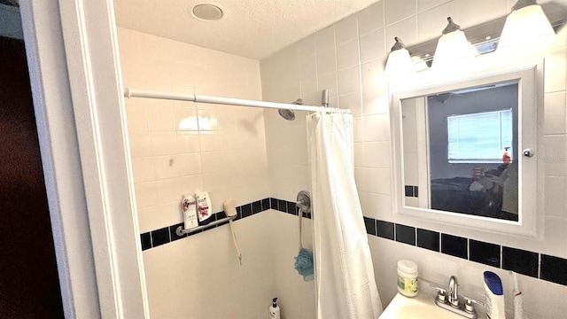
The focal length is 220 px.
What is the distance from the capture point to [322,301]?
1174 millimetres

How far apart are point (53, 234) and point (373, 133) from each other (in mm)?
1245

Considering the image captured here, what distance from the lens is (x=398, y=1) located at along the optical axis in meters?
1.07

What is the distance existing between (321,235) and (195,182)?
869 millimetres

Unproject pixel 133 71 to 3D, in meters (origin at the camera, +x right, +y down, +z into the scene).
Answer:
(-0.83, -0.49, 1.24)

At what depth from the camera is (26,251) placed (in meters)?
0.35

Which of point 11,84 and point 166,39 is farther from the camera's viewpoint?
point 166,39

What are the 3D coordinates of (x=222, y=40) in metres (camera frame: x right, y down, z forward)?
(-0.39, -0.77, 1.45)

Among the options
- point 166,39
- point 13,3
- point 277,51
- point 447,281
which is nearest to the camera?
point 13,3

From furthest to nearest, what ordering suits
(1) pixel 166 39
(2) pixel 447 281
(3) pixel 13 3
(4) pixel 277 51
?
1. (4) pixel 277 51
2. (1) pixel 166 39
3. (2) pixel 447 281
4. (3) pixel 13 3

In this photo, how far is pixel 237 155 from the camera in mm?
1688

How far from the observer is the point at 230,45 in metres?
1.52

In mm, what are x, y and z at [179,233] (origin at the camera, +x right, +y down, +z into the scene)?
(-647, 460, 1397)

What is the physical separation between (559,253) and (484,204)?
245mm

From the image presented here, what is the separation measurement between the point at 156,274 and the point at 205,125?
3.14 feet

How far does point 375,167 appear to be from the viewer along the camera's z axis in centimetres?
124

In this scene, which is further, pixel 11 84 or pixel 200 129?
pixel 200 129

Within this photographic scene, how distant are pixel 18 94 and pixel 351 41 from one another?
1.34 m

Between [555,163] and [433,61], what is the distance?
0.56m

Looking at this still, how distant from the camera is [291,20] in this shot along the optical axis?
127 cm

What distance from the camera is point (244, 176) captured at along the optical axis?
5.65ft

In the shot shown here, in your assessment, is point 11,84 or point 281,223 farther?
point 281,223

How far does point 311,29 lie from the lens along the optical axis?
139 centimetres
